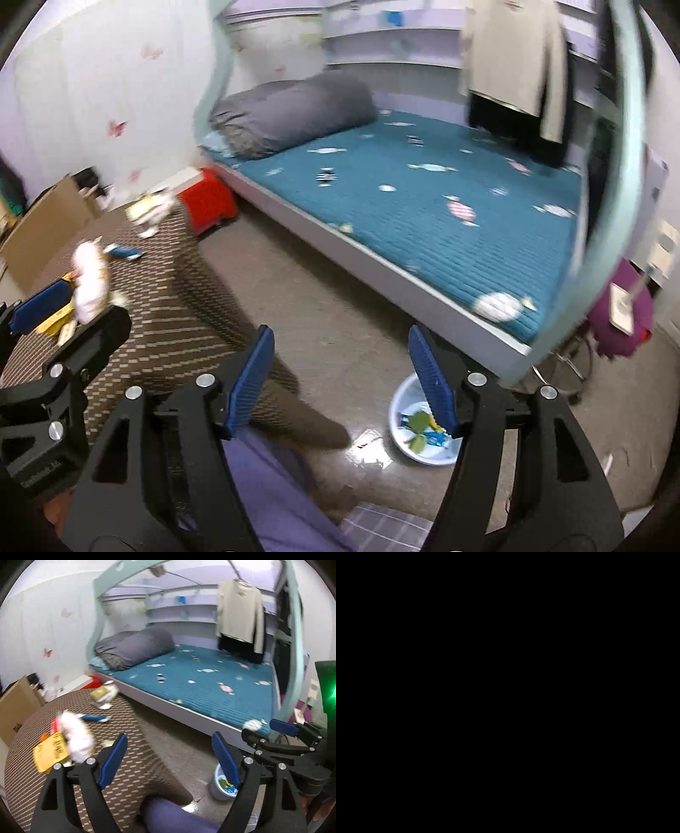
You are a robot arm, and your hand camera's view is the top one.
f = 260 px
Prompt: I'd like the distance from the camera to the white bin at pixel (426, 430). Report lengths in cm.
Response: Approximately 64.7 cm

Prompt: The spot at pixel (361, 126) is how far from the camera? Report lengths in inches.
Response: Approximately 55.2 in

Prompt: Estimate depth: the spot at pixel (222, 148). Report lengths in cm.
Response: Approximately 133.0 cm

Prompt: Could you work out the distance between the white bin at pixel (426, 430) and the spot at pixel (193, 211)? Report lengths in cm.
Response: Approximately 152.3 cm

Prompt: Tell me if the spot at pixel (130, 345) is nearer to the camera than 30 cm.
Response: Yep

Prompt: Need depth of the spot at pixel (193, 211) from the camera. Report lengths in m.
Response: Approximately 1.320 m

